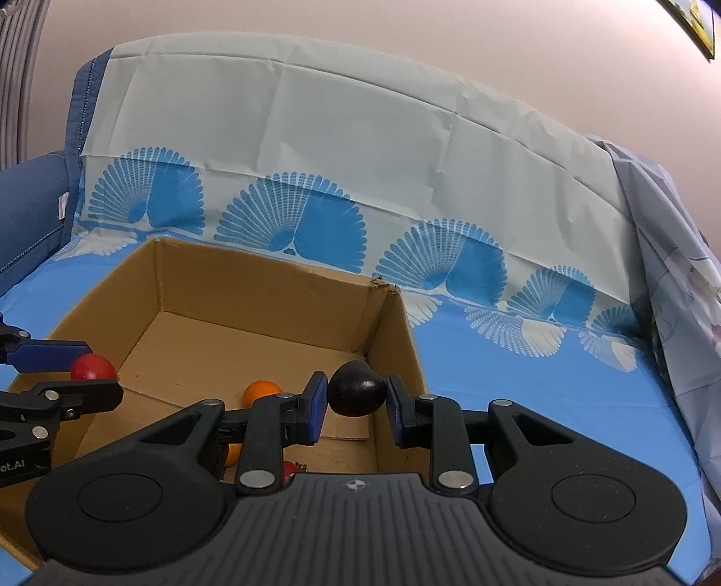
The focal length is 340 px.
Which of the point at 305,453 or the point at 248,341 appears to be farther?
the point at 248,341

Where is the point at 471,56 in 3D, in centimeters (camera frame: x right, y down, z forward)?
(26.4, -56.6, 59.0)

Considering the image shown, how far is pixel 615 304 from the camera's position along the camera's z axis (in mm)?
689

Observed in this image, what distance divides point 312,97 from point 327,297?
37.9 centimetres

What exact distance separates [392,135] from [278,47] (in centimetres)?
27.3

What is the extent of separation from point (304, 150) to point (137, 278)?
364 millimetres

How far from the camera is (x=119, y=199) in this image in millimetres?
518

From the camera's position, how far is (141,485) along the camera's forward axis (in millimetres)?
48

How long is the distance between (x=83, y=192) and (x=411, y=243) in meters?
0.68

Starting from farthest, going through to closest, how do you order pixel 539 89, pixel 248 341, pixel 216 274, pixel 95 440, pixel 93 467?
1. pixel 539 89
2. pixel 248 341
3. pixel 216 274
4. pixel 95 440
5. pixel 93 467

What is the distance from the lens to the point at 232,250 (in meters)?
0.34

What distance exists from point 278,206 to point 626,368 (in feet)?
2.73

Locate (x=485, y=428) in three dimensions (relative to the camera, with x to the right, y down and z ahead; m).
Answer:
(0.038, 0.037, 0.090)

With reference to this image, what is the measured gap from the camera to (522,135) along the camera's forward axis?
557 mm

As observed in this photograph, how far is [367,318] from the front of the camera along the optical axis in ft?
1.26

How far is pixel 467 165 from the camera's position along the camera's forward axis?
571 mm

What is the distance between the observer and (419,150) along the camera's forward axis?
0.56 metres

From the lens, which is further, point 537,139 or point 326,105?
point 537,139

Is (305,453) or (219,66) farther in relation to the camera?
(219,66)

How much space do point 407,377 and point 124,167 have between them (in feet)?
2.04

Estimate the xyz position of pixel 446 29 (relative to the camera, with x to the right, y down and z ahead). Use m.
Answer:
(0.206, -0.623, 0.559)

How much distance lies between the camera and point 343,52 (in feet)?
1.59

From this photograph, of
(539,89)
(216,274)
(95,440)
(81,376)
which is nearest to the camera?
(81,376)
